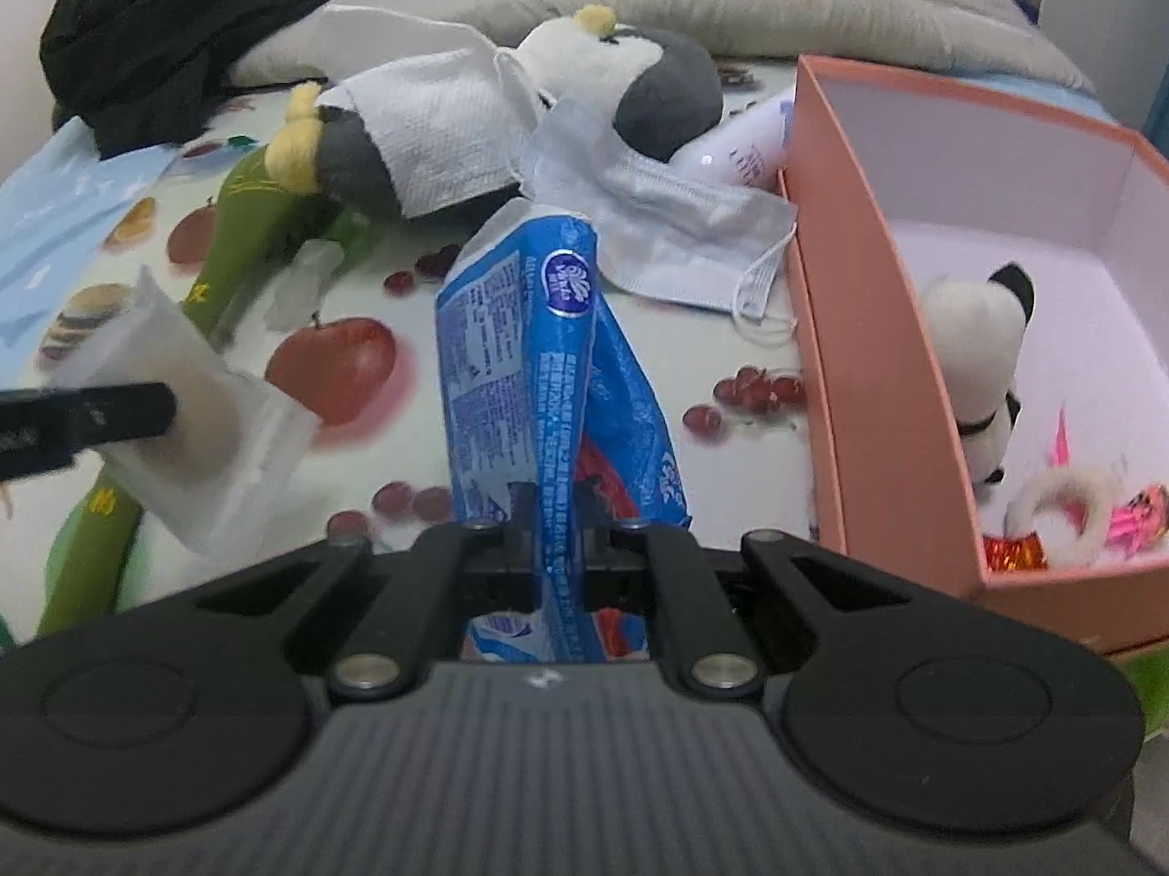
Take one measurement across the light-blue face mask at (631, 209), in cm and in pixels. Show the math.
Actual span ≈ 17.7 cm
Edges: (518, 155), (774, 278)
Span in pixels = sqrt((774 - 518)^2 + (278 - 155)^2) = 284 px
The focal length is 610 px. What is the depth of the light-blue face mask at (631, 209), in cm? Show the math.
Distance = focal length * actual span / span in pixels = 610 * 17.7 / 284 = 38.0 cm
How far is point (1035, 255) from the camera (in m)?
0.365
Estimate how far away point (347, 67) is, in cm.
37.5
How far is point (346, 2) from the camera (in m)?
0.702
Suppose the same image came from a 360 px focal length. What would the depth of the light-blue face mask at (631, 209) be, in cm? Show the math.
Distance = focal length * actual span / span in pixels = 360 * 17.7 / 284 = 22.4 cm
